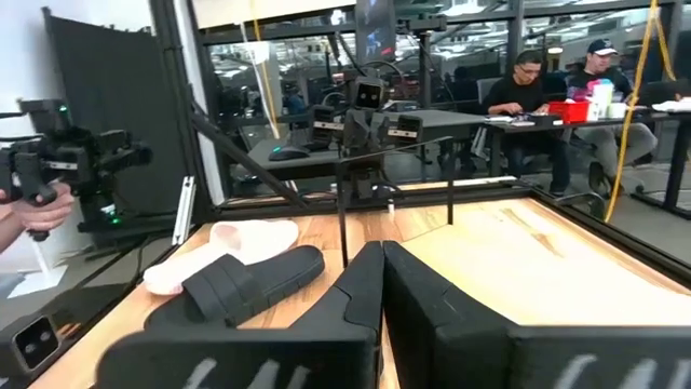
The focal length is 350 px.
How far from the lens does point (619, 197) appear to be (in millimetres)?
3146

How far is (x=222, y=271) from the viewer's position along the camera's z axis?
0.424 m

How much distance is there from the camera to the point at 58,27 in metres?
2.576

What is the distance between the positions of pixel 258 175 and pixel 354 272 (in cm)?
71.2

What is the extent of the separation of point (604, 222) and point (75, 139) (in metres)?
1.026

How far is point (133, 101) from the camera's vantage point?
292.5 cm

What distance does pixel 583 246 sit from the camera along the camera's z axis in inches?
20.84

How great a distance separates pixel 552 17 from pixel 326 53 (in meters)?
2.314

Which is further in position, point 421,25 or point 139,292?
point 421,25

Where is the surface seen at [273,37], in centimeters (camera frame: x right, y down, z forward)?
(-80.2, -158.8, 350.8)

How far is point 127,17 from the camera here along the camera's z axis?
10.174 feet

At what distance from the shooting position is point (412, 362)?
72 mm

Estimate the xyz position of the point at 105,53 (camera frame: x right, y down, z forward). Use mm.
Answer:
(-2010, -1144, 2798)

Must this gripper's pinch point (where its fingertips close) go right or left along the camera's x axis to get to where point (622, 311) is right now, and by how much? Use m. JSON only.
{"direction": "right", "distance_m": 0.233}

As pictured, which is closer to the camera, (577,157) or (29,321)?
(29,321)

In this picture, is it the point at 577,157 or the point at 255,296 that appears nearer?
the point at 255,296

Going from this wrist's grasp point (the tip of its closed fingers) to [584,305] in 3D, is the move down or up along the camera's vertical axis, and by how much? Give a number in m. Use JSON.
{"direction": "down", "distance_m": 0.086}

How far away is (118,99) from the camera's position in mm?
2833

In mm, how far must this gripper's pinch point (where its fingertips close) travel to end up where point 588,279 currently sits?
360

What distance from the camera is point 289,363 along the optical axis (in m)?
0.035

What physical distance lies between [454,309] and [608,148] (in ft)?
12.123

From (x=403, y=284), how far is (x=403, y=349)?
15 mm

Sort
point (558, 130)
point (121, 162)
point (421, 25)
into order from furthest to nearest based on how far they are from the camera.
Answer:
point (558, 130)
point (421, 25)
point (121, 162)

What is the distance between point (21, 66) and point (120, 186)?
7.879 feet

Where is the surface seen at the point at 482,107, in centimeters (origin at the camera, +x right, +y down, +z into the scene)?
(117.0, -79.4, 316.8)

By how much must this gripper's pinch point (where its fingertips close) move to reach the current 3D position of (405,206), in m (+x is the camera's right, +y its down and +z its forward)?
(0.104, 0.008, 0.662)

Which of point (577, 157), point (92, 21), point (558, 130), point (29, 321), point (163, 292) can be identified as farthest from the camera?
point (577, 157)
